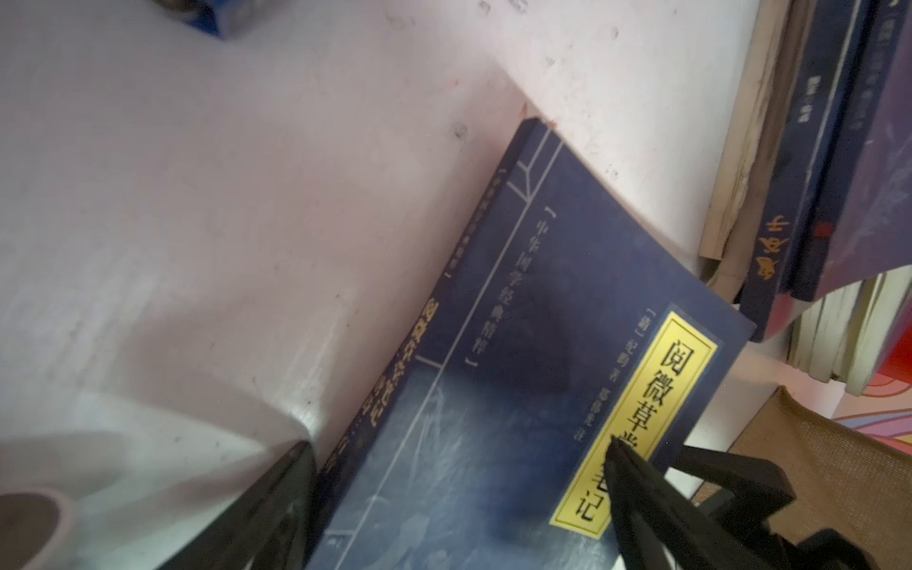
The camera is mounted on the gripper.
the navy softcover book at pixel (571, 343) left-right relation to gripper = right
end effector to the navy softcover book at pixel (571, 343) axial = 2.1 centimetres
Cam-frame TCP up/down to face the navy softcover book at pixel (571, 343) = up
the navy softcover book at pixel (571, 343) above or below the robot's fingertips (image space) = above
